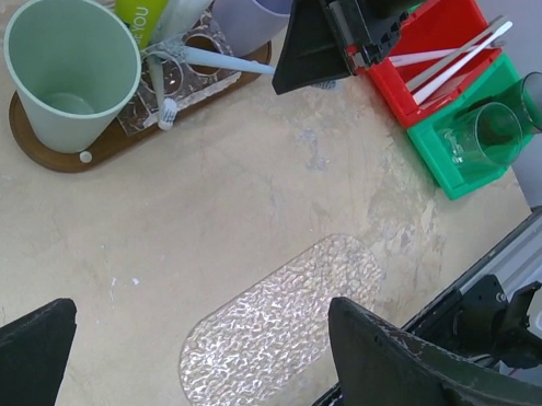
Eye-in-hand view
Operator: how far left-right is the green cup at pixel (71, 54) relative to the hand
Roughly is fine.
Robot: 113 millimeters to the left
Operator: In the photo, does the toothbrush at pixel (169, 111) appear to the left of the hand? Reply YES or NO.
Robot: YES
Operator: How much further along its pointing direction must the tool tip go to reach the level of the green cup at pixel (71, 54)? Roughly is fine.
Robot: Around 257 millimeters
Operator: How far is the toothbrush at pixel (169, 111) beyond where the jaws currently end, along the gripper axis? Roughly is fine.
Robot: Around 175 millimeters
